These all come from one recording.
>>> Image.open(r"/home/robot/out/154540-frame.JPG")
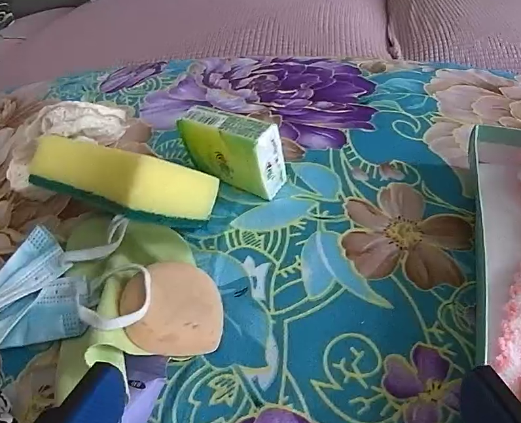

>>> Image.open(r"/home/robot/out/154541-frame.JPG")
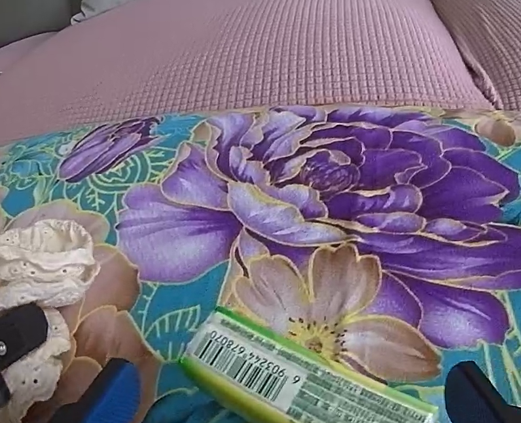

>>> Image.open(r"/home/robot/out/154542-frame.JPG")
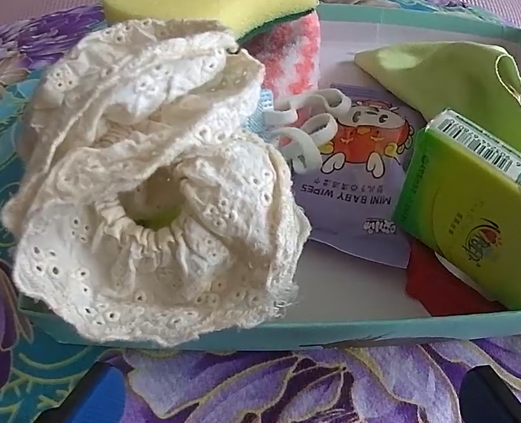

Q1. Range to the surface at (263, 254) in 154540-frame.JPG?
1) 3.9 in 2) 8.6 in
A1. 2

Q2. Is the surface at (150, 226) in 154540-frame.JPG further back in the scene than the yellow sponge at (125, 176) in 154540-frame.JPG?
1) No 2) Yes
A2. 2

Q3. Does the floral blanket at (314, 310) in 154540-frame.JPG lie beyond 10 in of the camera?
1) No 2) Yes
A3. 1

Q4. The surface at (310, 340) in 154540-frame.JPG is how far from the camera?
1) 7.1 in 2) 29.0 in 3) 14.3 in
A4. 1

